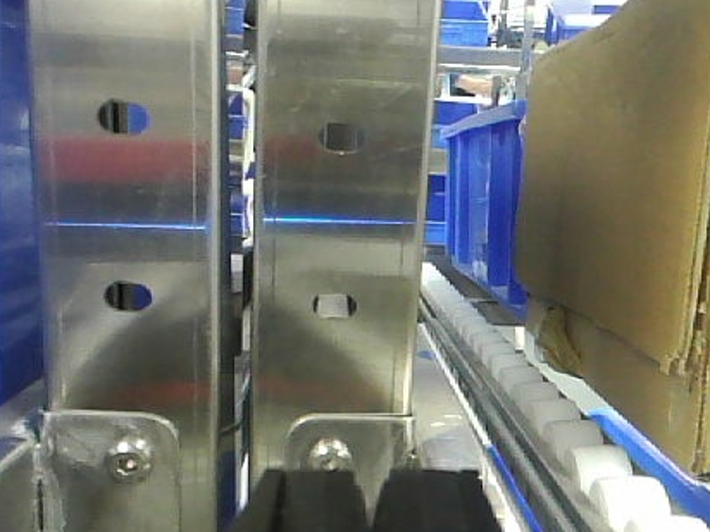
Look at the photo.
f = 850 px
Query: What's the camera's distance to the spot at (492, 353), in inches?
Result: 21.9 inches
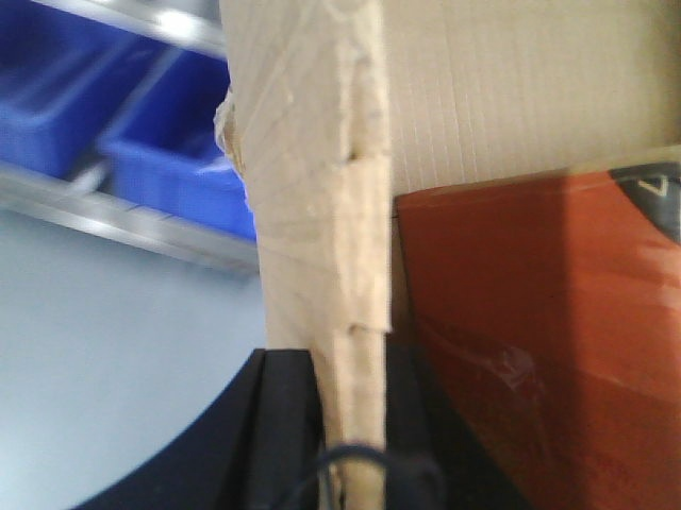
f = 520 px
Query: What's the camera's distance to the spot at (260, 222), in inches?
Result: 7.4 inches
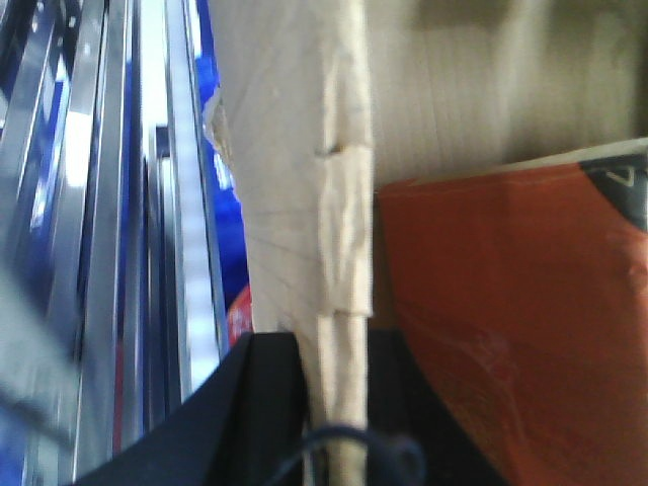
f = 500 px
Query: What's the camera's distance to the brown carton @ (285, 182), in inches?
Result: 4.1 inches
